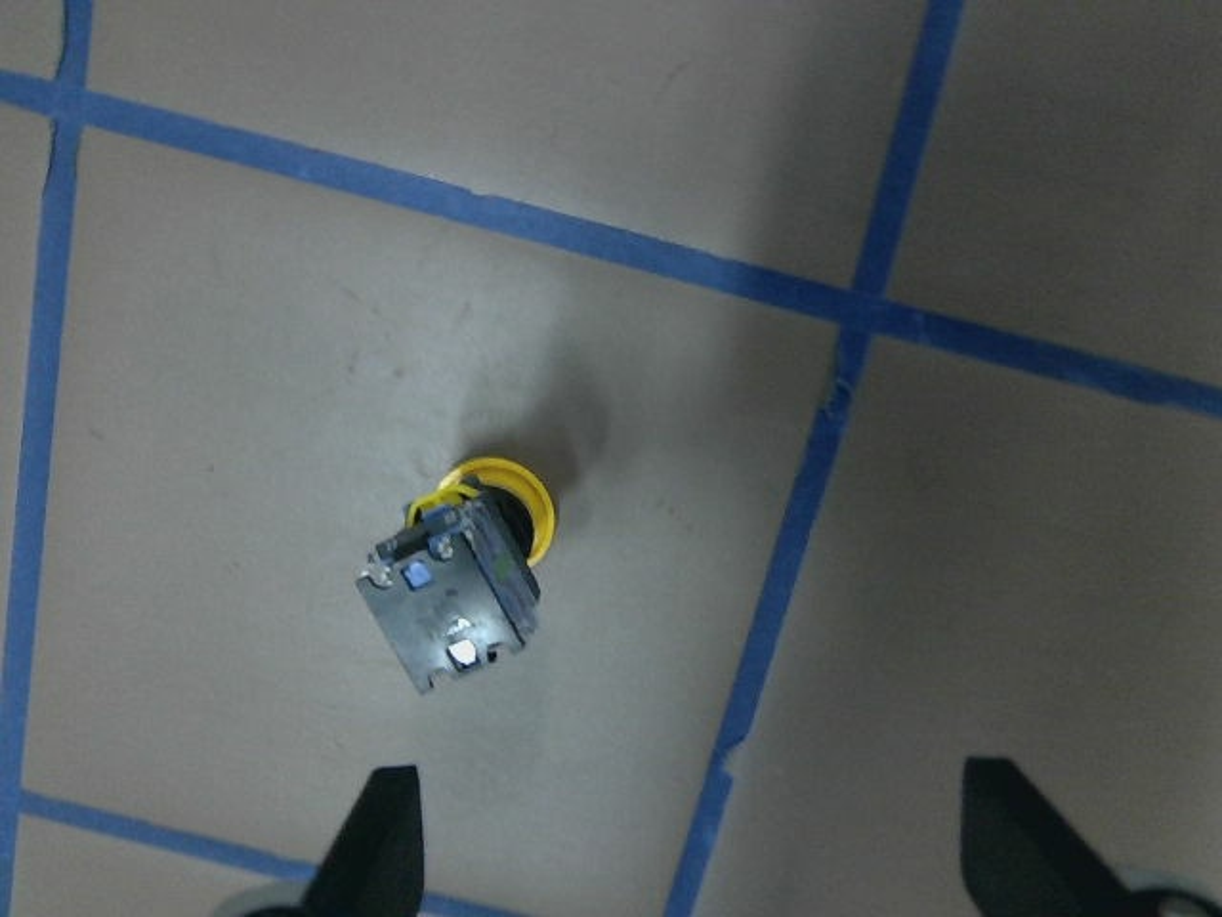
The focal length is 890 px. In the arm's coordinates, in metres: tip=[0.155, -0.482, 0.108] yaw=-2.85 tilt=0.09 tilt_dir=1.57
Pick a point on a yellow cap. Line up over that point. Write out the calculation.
Yellow cap: at (516, 478)
Where the gripper would land: (667, 561)
Offset right in the picture ≈ -0.046 m
Offset up in the picture ≈ 0.031 m
Picture right, in the arm's axes = (cos(yaw), sin(yaw)) = (cos(-2.85), sin(-2.85)) = (-0.958, -0.287)
Picture up, in the arm's axes = (-sin(yaw), cos(yaw)) = (0.287, -0.958)
Move = offset right × picture right + offset up × picture up = -0.046 × (-0.958, -0.287) + 0.031 × (0.287, -0.958) = (0.053, -0.016) m
Target = tip + move = (0.155, -0.482) + (0.053, -0.016) = (0.208, -0.498) m
Distance to move = √(0.053² + (-0.016)²) = 0.055 m
Already lined up (within 0.02 m)? 0.055 ≥ 0.02, so no
